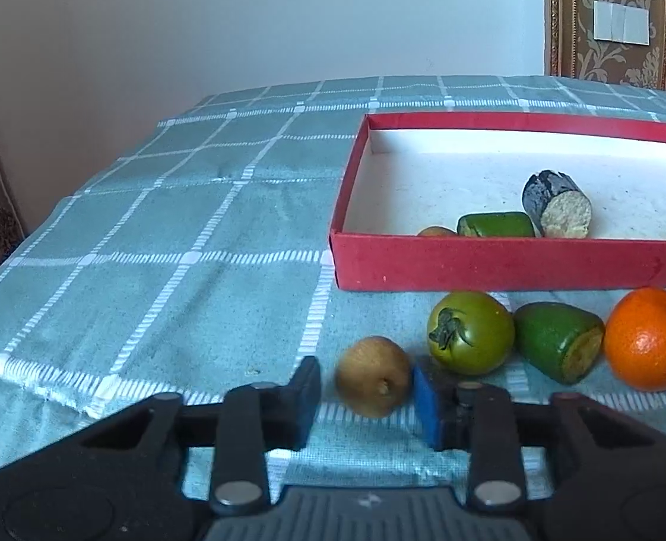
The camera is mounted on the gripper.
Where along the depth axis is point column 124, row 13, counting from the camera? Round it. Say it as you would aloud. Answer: Seventy centimetres
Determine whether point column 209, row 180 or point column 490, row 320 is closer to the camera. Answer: Point column 490, row 320
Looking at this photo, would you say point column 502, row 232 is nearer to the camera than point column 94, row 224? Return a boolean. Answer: True
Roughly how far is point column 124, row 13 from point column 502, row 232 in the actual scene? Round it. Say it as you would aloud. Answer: Eighty-six centimetres
